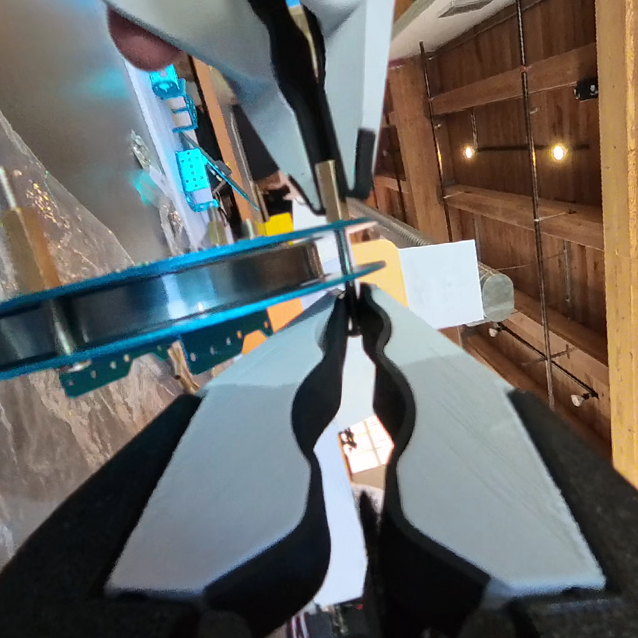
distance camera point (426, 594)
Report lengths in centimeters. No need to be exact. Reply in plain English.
The camera depth at point (426, 594) is 7 centimeters.
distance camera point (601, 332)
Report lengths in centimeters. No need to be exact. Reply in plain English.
The camera depth at point (601, 332) is 472 centimeters.
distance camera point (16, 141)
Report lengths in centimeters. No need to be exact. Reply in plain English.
The camera depth at point (16, 141) is 22 centimeters.
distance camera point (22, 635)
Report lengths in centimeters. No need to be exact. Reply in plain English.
The camera depth at point (22, 635) is 6 centimeters.
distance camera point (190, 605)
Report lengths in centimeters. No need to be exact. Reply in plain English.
The camera depth at point (190, 605) is 6 centimeters.
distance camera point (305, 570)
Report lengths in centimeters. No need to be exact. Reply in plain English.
The camera depth at point (305, 570) is 7 centimeters.
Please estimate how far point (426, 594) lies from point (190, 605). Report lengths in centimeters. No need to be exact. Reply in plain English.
Measured point to point, point (426, 594) and point (190, 605) are 3 centimeters apart.
